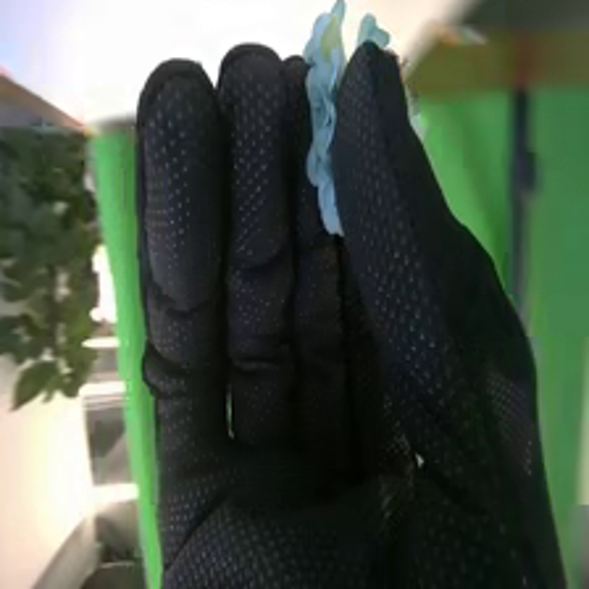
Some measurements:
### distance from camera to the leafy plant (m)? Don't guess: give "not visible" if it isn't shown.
~2.28m.

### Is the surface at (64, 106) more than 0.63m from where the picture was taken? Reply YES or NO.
NO.

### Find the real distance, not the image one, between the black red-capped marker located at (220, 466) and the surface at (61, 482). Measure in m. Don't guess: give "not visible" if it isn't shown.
not visible

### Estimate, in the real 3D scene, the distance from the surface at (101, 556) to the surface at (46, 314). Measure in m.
~1.72m.

